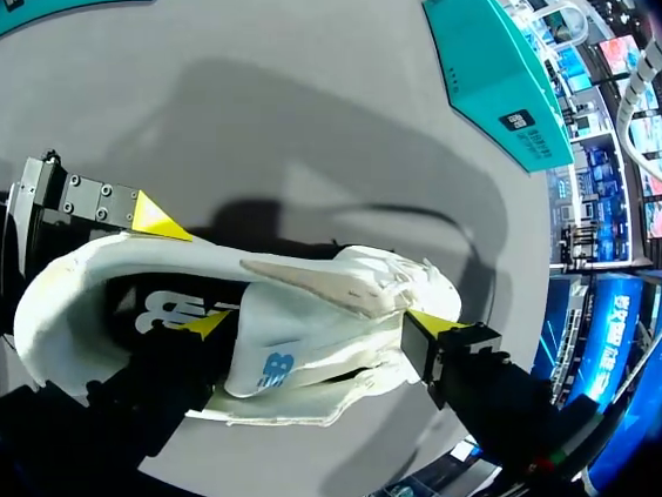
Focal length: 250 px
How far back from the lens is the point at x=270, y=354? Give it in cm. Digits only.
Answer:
8.8
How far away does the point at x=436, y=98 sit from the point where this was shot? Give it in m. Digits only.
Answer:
0.274
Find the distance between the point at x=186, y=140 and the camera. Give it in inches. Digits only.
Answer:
5.8
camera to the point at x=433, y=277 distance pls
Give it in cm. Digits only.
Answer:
16.9
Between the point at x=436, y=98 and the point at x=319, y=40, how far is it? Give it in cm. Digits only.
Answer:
17.7
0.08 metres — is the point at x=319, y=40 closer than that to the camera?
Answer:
no
